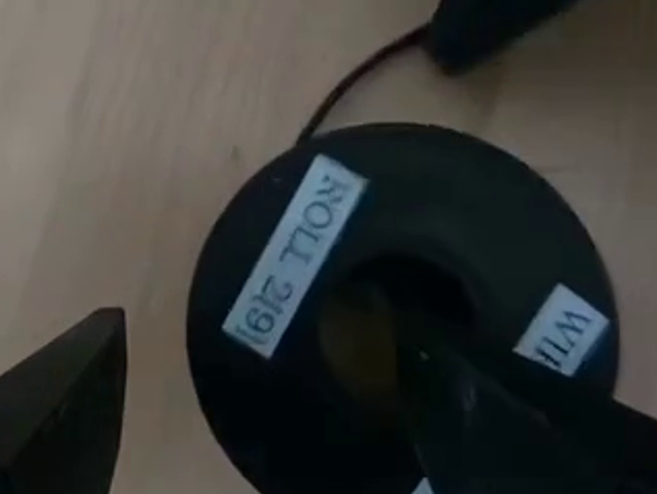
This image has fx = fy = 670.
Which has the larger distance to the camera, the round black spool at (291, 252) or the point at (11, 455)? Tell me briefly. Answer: The round black spool at (291, 252) is the more distant one.
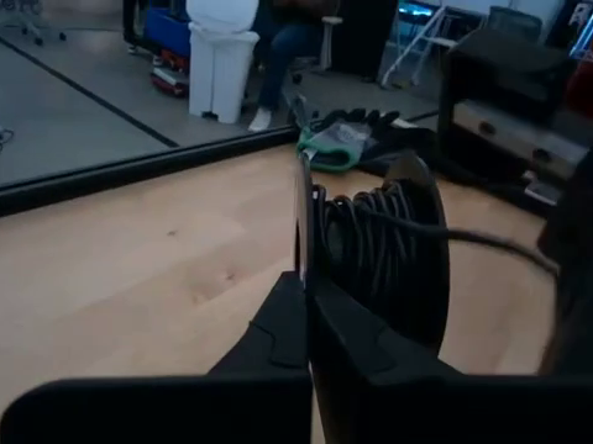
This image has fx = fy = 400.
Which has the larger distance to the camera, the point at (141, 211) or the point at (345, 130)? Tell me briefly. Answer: The point at (345, 130) is the more distant one.
